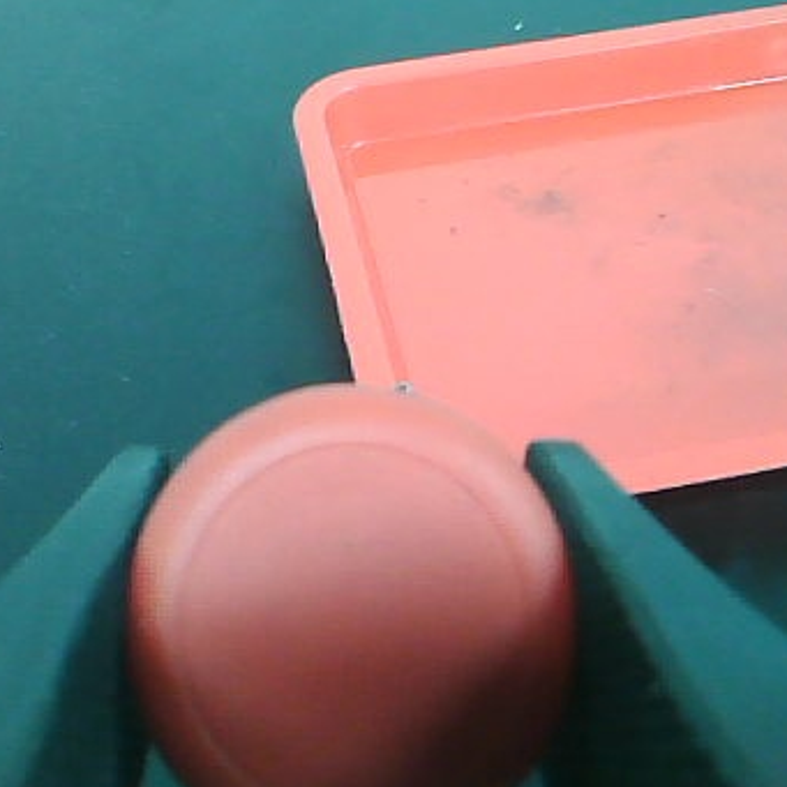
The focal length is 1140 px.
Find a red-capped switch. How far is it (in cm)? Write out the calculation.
Pixel: (356, 633)
Edges: (130, 612), (573, 612)
Span in the image = 573 - 130 = 443 px
Real span ≈ 3.7 cm
Distance = focal length * real span / span in the image = 1140 * 3.7 / 443 = 9.5 cm
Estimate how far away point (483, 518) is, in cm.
9.9
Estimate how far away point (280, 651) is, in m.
0.10
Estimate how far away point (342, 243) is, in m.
0.47
